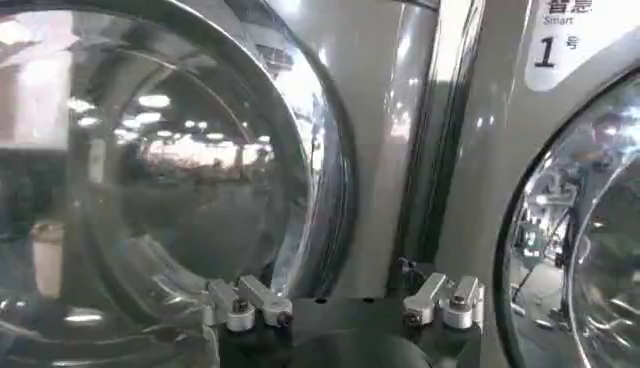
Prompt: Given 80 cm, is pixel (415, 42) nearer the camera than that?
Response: Yes

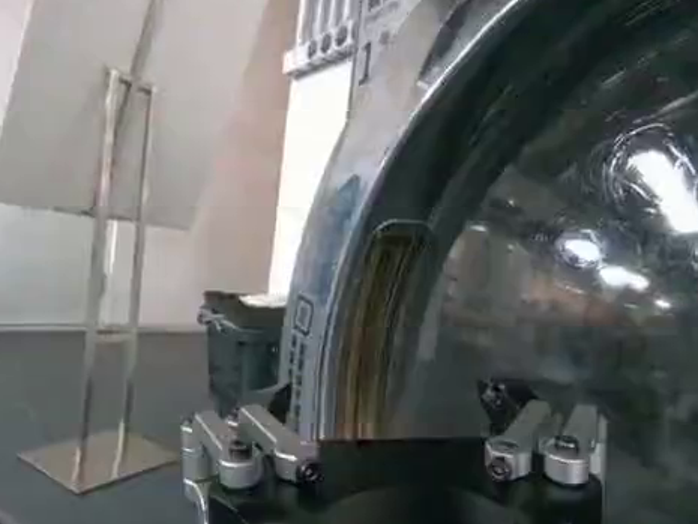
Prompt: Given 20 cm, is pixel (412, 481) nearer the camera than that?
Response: Yes

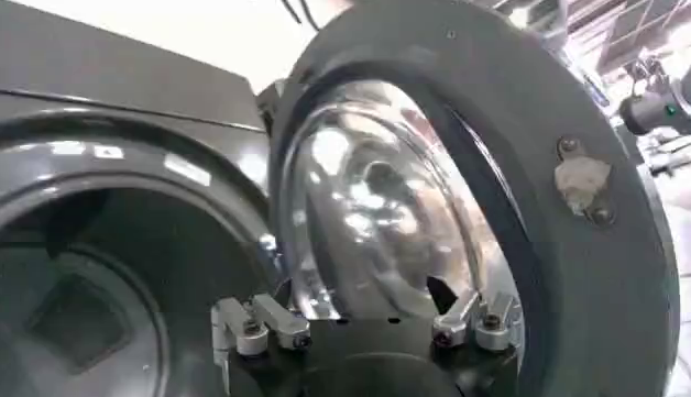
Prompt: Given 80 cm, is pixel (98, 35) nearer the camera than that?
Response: Yes

